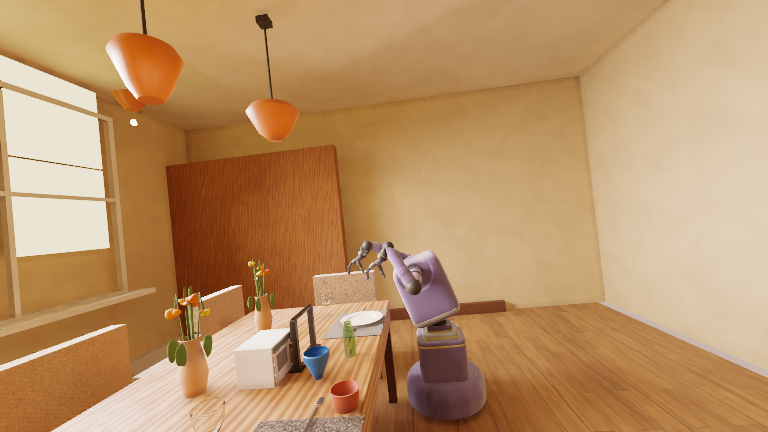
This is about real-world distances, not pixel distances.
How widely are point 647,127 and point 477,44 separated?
187.4 cm

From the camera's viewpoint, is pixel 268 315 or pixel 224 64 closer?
pixel 268 315

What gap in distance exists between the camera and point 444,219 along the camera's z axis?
404.7 cm

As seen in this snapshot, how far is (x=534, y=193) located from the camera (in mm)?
3950

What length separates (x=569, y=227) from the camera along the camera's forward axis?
3.909 m

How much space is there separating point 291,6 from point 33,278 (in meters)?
3.066

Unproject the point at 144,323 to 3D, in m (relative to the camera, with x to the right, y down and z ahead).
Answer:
(-2.772, 1.244, 3.414)

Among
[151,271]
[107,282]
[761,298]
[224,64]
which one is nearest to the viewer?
[761,298]

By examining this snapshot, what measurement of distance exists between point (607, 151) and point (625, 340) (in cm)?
212.1

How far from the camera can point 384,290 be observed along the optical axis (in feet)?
13.482

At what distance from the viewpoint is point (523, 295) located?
12.967ft

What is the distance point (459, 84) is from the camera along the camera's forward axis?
3.796 m

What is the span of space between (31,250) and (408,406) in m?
3.203

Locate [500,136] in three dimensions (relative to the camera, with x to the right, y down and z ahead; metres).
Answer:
(1.577, -1.076, 3.992)

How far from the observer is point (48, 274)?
2569mm

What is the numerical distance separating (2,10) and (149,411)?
2775 millimetres

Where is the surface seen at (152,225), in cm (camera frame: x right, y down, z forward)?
(-287.2, 11.8, 366.0)

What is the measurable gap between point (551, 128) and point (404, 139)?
6.431ft

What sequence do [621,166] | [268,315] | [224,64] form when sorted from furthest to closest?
1. [621,166]
2. [224,64]
3. [268,315]

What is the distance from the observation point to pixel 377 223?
4.124m

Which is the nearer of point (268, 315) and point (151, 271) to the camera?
point (268, 315)

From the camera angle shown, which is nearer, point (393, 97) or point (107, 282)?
point (107, 282)

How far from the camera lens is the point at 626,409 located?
188.0cm
